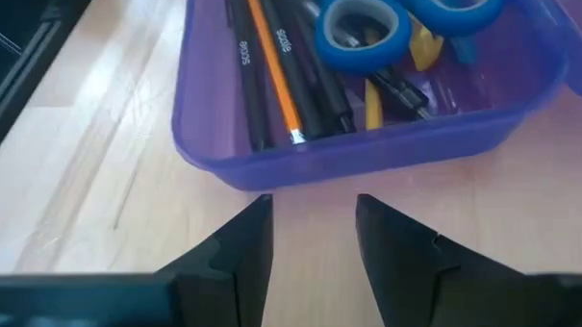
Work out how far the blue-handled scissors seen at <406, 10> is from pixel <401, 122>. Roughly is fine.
Looks like 46 millimeters.
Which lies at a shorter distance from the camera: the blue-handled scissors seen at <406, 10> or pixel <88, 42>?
The nearer one is the blue-handled scissors seen at <406, 10>.
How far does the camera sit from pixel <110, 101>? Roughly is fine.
That's 196 millimeters.
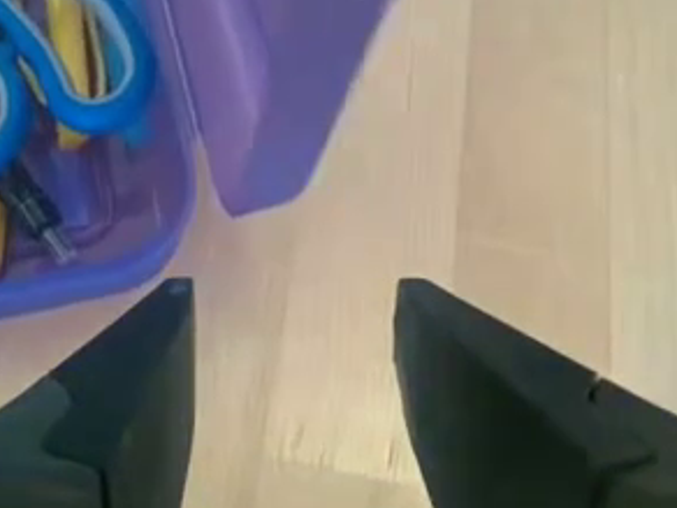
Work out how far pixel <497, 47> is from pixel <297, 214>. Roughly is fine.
Looks like 93 millimeters.
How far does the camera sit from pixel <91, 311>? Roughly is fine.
That's 205 millimeters.
